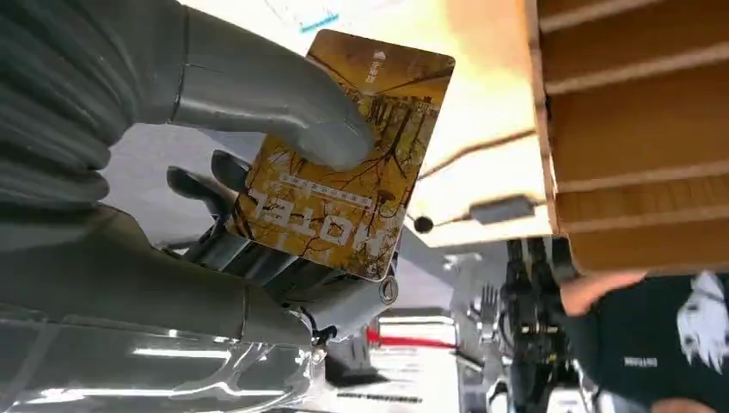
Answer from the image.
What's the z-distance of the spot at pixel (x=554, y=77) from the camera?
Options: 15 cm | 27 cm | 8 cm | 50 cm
15 cm
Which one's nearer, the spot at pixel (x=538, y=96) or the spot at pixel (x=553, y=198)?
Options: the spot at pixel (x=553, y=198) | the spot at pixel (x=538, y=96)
the spot at pixel (x=538, y=96)
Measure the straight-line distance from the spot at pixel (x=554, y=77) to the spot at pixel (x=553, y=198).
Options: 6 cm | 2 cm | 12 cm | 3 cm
6 cm
